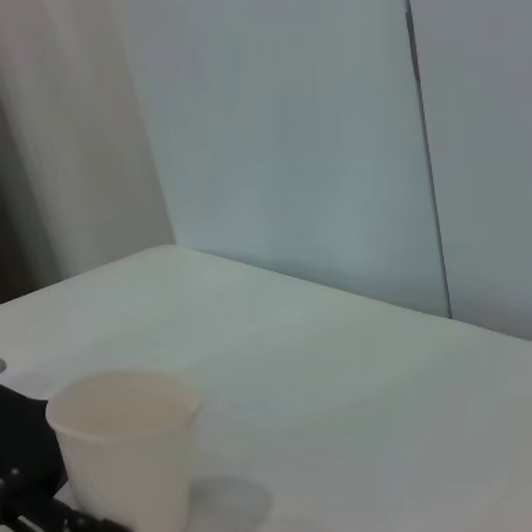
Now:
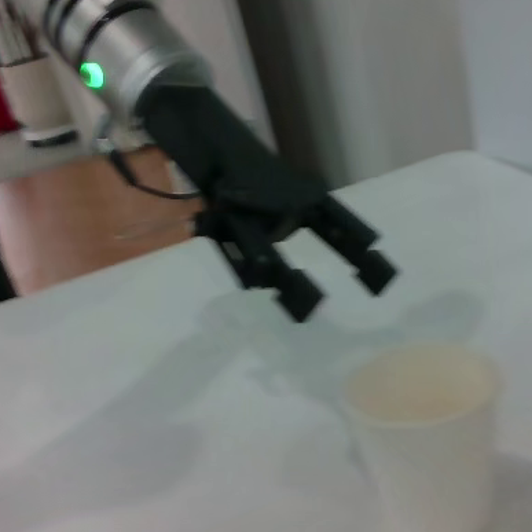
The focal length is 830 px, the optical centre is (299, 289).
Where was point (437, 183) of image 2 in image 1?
[142, 272]
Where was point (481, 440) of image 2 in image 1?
[177, 447]
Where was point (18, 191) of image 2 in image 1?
out of view
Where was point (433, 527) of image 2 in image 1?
out of view
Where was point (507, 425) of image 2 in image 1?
[211, 453]
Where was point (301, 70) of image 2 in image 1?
[7, 196]
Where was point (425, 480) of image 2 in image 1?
[130, 493]
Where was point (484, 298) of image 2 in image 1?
[188, 358]
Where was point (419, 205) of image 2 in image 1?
[127, 292]
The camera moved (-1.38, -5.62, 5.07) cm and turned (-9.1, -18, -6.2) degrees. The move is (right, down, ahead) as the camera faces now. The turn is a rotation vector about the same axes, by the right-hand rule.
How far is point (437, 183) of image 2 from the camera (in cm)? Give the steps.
Same point in image 1: (142, 272)
Lens distortion: small
With the camera's turn undone = (142, 272) rotated by (9.1, 18, 6.2) degrees = (415, 136)
Parallax in y = 136 - 183 = -47 px
Pixels from centre = 136 - 289 = -153 px
Depth = (focal length * move down - pixels from centre * move ahead) / parallax = (830 * (-5.62) - (-153) * 5.07) / (-47) = (-4664.6 - (-775.71)) / (-47) = -3888.89 / (-47) = 82.7 cm
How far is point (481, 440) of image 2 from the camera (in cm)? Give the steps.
Same point in image 1: (177, 447)
Lens distortion: small
With the camera's turn undone = (177, 447) rotated by (9.1, 18, 6.2) degrees = (431, 313)
Parallax in y = 313 - 440 = -127 px
Pixels from centre = 313 - 289 = 24 px
Depth = (focal length * move down - pixels from centre * move ahead) / parallax = (830 * (-5.62) - 24 * 5.07) / (-127) = (-4664.6 - 121.68) / (-127) = -4786.28 / (-127) = 37.7 cm
